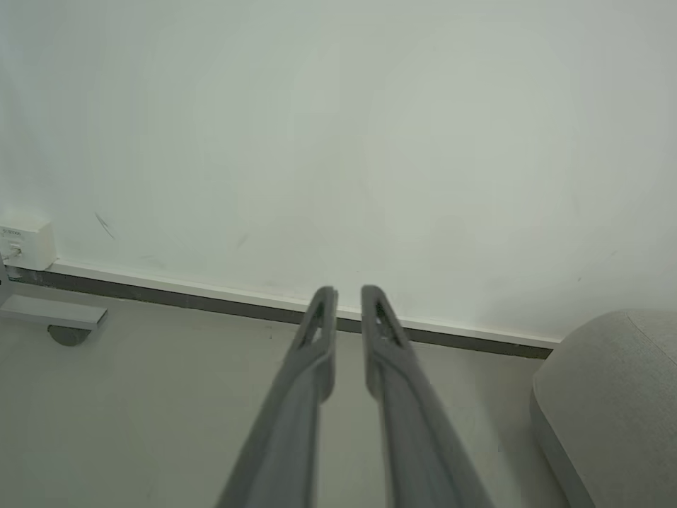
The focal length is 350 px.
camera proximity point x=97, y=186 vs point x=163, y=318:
point x=97, y=186
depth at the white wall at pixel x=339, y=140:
603 mm
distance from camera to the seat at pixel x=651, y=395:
438 mm
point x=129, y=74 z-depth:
539 mm
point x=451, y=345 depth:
858 mm
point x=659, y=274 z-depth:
775 mm
